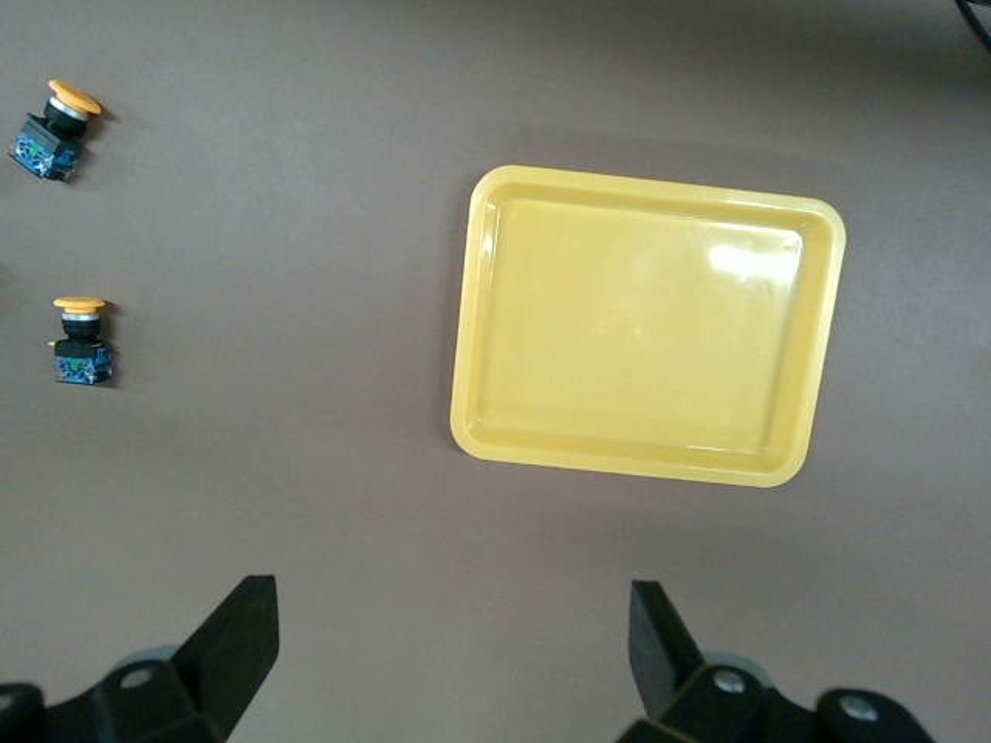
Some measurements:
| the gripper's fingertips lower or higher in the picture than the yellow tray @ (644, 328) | lower |
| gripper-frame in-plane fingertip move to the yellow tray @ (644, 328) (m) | right by 0.152, up by 0.055 |
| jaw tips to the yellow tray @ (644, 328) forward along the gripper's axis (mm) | 411 |
